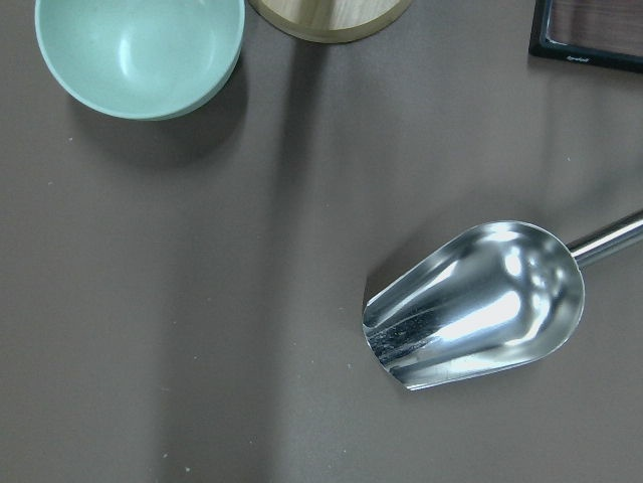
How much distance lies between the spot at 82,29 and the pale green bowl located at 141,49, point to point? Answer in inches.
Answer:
1.6 inches or so.
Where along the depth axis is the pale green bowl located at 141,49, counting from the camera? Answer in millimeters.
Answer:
Looks like 350 millimeters.
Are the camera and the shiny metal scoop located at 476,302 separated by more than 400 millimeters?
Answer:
No.
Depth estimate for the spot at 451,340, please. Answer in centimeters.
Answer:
It's about 33.3 centimeters away.
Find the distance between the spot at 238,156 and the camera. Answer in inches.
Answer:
Somewhere near 13.9 inches.
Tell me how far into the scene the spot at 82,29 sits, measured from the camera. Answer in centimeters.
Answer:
32.9 centimeters from the camera.
